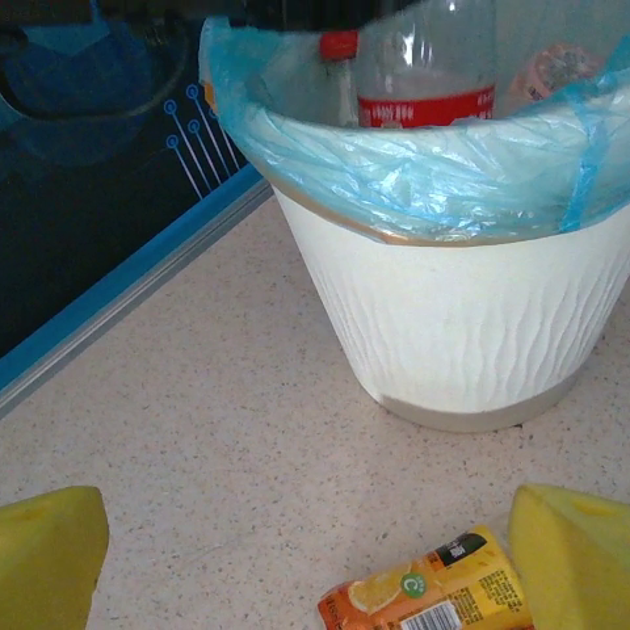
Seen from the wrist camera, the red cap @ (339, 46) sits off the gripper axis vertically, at 86 mm up.
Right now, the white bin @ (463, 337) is 235 mm from the gripper tips.
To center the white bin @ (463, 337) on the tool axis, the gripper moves 96 mm right and 72 mm down.
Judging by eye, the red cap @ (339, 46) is 357 mm from the camera.
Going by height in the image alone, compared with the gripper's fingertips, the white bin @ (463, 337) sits higher.
